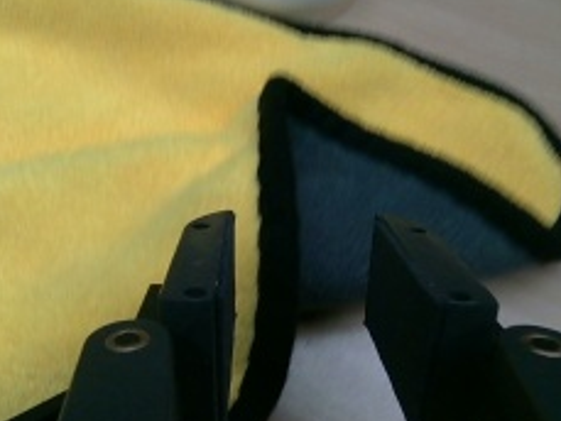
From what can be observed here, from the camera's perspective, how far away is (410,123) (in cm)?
18.8

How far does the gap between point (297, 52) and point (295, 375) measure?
115mm

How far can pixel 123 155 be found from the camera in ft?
0.538

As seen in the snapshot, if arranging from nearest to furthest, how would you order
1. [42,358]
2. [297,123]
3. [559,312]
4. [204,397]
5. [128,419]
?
[128,419] → [204,397] → [42,358] → [559,312] → [297,123]

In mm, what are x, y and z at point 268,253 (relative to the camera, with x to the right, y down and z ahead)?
(-3, 11, 140)

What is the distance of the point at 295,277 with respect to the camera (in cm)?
13.9

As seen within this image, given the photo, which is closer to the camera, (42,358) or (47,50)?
(42,358)

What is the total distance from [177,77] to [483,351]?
15.2 cm

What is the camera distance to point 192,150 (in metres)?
0.169

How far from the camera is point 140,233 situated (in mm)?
130

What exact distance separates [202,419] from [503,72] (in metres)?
0.187

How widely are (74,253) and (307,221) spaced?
0.221 ft

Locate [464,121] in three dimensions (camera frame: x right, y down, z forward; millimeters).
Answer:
(64, -31, 190)

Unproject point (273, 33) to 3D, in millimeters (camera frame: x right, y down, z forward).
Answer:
(-3, -65, 199)

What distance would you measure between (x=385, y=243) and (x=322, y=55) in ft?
0.391

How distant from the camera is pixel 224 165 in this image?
6.50 inches

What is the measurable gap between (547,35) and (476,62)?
0.127 feet

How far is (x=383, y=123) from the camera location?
18.8cm

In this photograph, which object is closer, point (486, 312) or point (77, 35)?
point (486, 312)

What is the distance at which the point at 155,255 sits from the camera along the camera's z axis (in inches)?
4.89

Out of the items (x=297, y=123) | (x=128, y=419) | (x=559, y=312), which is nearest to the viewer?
(x=128, y=419)

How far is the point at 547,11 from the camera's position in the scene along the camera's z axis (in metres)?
0.235

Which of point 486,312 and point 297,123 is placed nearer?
point 486,312
